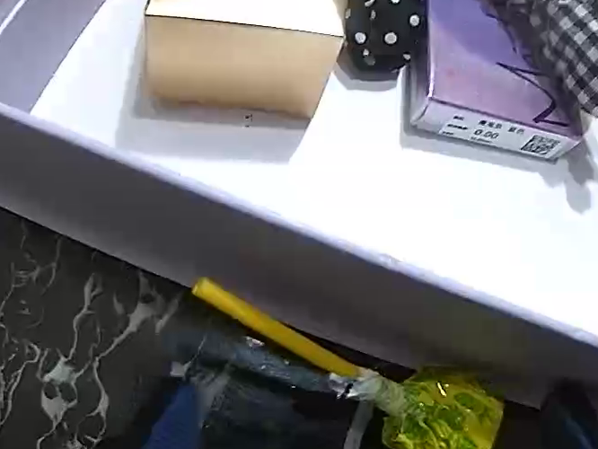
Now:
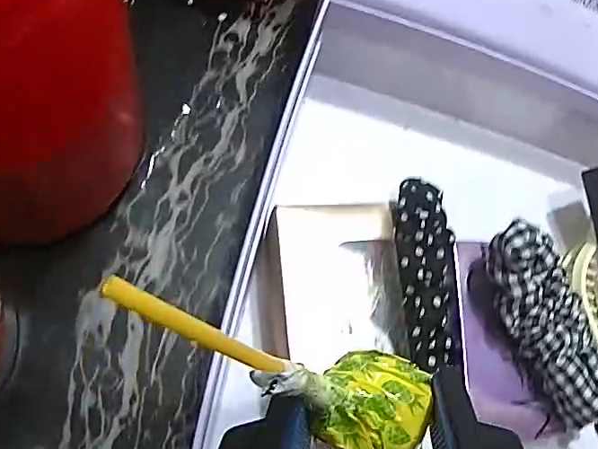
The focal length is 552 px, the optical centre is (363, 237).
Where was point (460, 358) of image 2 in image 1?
out of view
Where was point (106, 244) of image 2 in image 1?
out of view
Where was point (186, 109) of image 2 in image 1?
out of view
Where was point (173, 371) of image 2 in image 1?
out of view
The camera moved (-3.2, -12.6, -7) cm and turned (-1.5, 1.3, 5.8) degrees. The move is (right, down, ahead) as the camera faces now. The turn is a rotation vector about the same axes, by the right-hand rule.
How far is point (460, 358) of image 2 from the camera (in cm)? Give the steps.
Match in image 1: out of view, so can't triangulate
Depth: about 21.8 cm
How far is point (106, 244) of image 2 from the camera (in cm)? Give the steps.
Match in image 1: out of view, so can't triangulate
Depth: about 21.7 cm
